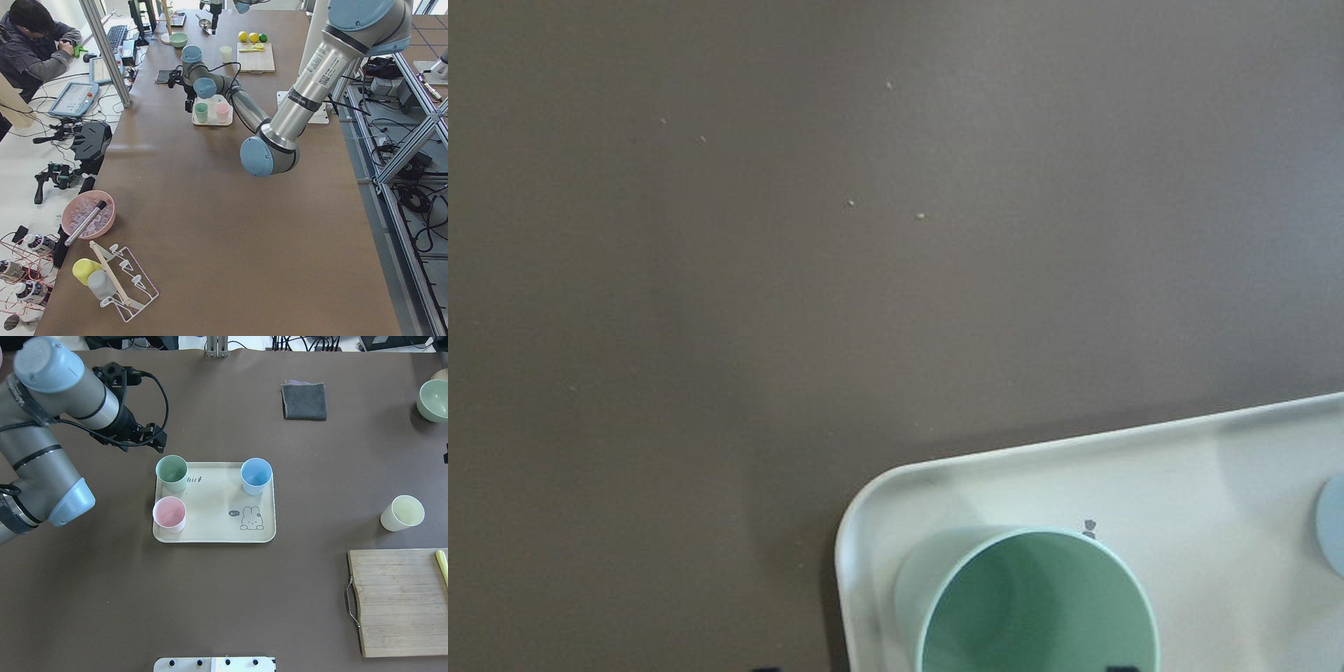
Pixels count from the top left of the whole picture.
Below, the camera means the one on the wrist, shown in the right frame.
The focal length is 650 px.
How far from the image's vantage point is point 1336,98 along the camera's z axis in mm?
355

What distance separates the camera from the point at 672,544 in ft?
0.831

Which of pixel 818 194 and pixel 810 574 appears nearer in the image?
pixel 810 574

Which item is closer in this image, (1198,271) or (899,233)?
(899,233)

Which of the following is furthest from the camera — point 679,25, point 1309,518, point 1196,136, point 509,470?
point 1196,136

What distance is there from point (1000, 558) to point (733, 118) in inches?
8.69

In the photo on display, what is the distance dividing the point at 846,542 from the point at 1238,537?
184 mm

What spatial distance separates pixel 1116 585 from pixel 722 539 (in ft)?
0.485

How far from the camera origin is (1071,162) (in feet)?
1.031

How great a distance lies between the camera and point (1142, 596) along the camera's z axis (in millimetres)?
209

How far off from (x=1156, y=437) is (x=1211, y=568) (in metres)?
0.065

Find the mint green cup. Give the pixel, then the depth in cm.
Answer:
(1036, 616), 26.1 cm

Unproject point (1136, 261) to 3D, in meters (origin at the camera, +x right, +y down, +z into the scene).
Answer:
(0.115, -0.038, 0.314)

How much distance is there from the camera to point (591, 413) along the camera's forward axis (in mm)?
254

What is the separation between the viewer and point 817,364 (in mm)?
275

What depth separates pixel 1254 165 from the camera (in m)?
0.336

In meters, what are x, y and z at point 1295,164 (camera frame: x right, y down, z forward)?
(0.210, -0.093, 0.342)

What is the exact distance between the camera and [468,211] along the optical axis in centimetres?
25.5
